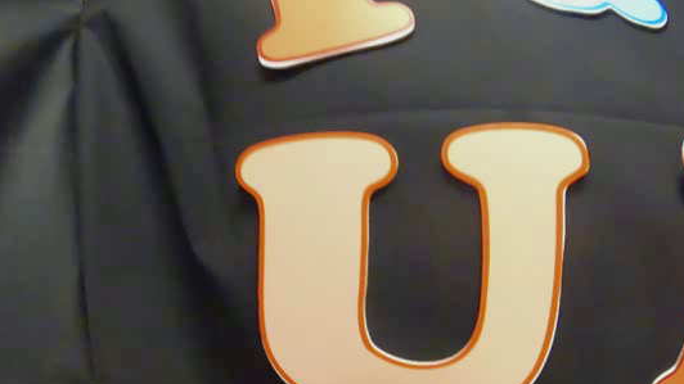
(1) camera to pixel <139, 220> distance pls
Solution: About 54.0cm
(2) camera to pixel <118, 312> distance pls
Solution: About 48.8cm
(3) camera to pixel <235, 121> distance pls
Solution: About 51.1cm
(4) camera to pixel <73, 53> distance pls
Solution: About 62.5cm
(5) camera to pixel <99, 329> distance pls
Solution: About 47.5cm
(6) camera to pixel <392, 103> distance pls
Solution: About 43.6cm
